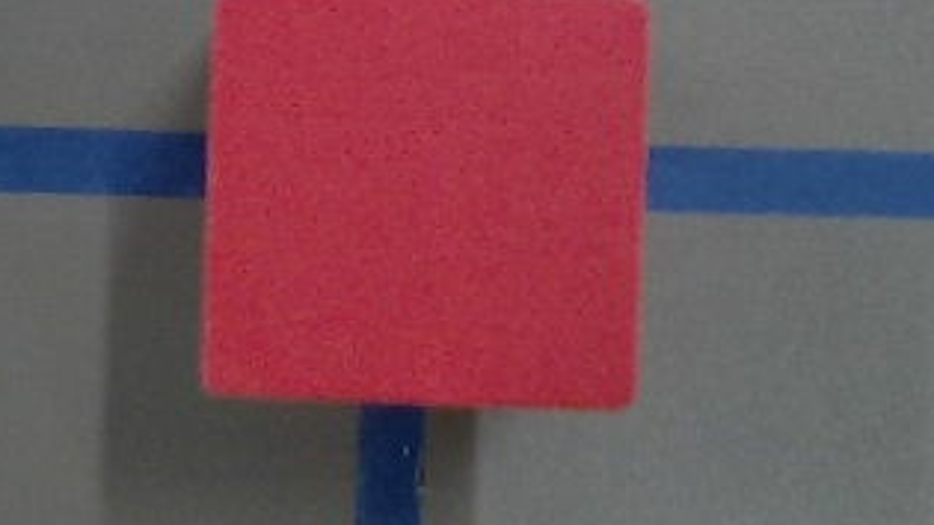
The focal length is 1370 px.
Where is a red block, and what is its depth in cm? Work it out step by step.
Pixel: (425, 185)
Opposite edges: (208, 186), (641, 200)
Span in the image = sqrt((641 - 208)^2 + (200 - 186)^2) = 433 px
Actual span: about 5.0 cm
Distance from the camera = focal length * actual span / span in the image = 1370 * 5.0 / 433 = 15.8 cm
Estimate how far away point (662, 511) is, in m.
0.210
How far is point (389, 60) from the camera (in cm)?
15.8
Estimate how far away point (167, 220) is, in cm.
20.9
